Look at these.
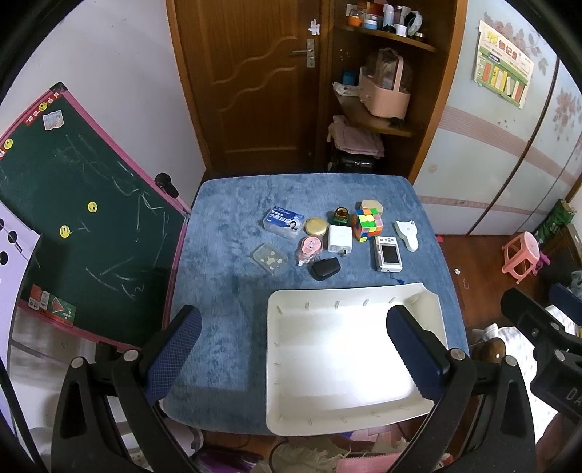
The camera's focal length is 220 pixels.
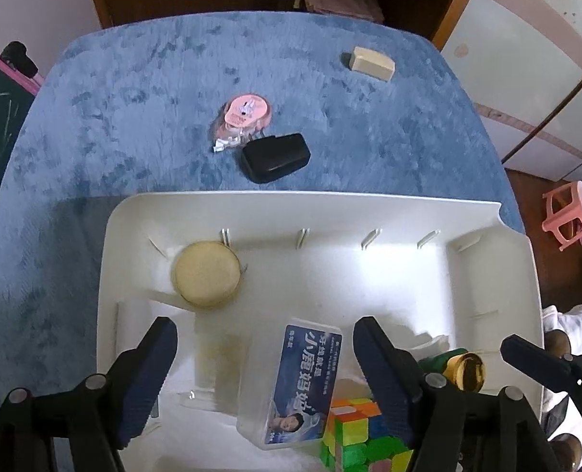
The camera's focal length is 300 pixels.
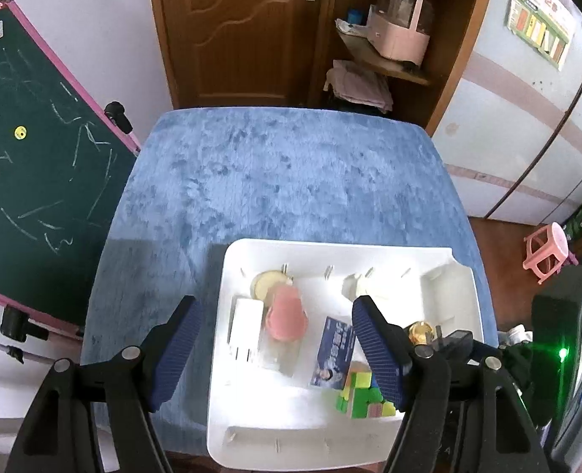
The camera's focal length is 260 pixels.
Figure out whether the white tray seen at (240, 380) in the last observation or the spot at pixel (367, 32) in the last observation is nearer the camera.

the white tray seen at (240, 380) in the last observation

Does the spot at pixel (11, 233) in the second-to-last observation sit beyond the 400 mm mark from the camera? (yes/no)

no

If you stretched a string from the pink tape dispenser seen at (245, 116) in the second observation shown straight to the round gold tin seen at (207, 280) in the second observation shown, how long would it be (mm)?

161 mm

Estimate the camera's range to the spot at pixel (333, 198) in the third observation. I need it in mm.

418 mm

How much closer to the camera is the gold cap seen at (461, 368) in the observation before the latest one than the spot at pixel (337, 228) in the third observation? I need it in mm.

246 mm

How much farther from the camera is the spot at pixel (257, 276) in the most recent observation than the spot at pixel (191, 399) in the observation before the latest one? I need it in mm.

149 mm

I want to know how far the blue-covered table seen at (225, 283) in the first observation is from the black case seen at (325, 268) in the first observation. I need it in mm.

209 mm

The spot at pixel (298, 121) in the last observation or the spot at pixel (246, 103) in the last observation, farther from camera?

the spot at pixel (246, 103) in the last observation

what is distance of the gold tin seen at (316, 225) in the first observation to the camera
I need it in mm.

515 mm

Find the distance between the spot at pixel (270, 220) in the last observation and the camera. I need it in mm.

386 mm

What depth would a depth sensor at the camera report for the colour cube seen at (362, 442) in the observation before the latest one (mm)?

149 mm

